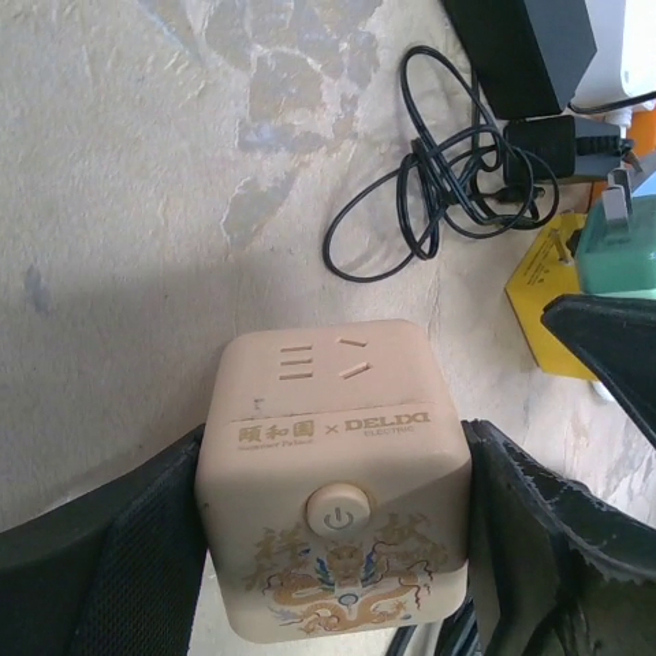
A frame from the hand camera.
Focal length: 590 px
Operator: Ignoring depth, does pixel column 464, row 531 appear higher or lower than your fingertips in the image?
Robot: Lower
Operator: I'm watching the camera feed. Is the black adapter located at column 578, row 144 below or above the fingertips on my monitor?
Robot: Above
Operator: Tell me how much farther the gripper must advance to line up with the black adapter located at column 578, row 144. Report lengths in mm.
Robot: ~142mm
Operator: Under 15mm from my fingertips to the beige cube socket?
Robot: Nope
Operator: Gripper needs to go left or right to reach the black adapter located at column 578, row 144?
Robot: Right
